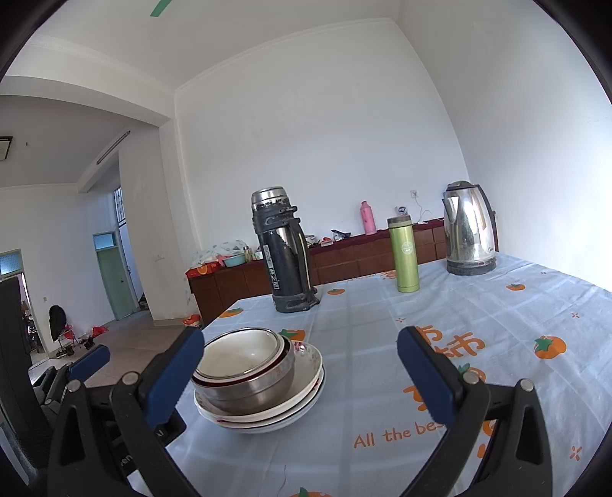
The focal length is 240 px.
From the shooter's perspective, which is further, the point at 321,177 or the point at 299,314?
the point at 321,177

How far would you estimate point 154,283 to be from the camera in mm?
3354

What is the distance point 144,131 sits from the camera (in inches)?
115.52

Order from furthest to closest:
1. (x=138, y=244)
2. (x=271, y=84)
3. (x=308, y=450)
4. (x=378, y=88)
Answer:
1. (x=138, y=244)
2. (x=271, y=84)
3. (x=378, y=88)
4. (x=308, y=450)

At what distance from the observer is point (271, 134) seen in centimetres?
256.0

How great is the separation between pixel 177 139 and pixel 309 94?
6.612 ft

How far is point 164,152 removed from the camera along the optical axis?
2.891 m

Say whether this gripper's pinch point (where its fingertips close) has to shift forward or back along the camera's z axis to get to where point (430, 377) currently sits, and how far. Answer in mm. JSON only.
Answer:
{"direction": "back", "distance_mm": 56}

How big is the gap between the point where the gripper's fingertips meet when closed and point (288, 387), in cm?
14.0

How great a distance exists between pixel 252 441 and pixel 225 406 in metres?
0.059

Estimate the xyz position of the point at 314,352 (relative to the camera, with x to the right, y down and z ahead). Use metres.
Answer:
(0.021, 0.119, 0.293)

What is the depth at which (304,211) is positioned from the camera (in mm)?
2655

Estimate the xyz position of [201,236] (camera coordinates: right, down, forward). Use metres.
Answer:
(-1.350, -0.357, 3.029)

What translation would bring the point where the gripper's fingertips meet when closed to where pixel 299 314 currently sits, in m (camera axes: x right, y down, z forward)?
(0.001, 0.097, 0.455)

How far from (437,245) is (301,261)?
6.502ft

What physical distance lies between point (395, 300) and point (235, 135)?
9.680 feet

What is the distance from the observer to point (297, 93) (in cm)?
238.1

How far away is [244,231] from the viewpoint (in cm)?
286.6

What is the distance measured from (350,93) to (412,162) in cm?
113.0

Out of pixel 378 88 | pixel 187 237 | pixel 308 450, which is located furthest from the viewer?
pixel 187 237

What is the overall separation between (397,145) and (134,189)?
4052 mm

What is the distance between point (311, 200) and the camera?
2.613 m

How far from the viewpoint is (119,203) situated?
4.755m

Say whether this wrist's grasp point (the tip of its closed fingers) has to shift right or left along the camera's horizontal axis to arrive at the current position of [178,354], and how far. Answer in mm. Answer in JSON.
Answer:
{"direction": "left", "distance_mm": 53}

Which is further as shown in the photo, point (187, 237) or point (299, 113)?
point (187, 237)

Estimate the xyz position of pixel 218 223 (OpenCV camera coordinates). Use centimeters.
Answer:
(-105.5, -51.1, 293.1)

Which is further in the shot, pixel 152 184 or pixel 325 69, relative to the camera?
pixel 152 184
